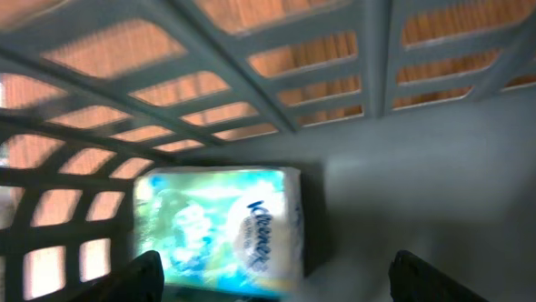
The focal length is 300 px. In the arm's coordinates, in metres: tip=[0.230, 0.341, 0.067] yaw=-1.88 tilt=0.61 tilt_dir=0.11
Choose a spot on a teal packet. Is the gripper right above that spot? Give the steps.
Teal packet: at (218, 217)
Spot straight below the gripper: (287, 254)
Offset right in the image ~ -0.030 m
Offset up in the image ~ 0.014 m
Image right, in the arm's axes = (cos(yaw), sin(yaw)) = (cos(-1.88), sin(-1.88)) = (-0.304, -0.953)
Image up, in the arm's axes = (-sin(yaw), cos(yaw)) = (0.953, -0.304)
Move = offset right * image right + offset up * image up = -0.030 * (-0.304, -0.953) + 0.014 * (0.953, -0.304) = (0.022, 0.024) m
Goal = tip + move = (0.230, 0.341) + (0.022, 0.024) = (0.252, 0.365) m
Length of the move = sqrt(0.022**2 + 0.024**2) = 0.033 m
Lined up (within 0.02 m)? 0.033 >= 0.02, so no
